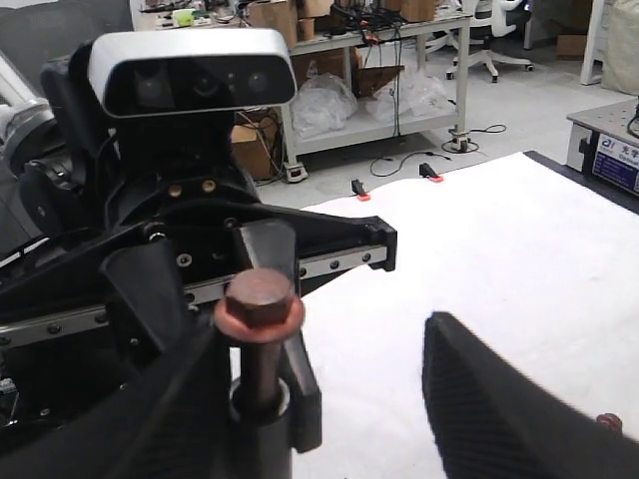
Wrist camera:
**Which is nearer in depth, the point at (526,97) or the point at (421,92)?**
point at (421,92)

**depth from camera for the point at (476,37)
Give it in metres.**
3.60

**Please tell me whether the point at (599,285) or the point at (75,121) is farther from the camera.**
point at (599,285)

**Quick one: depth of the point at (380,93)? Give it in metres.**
2.52

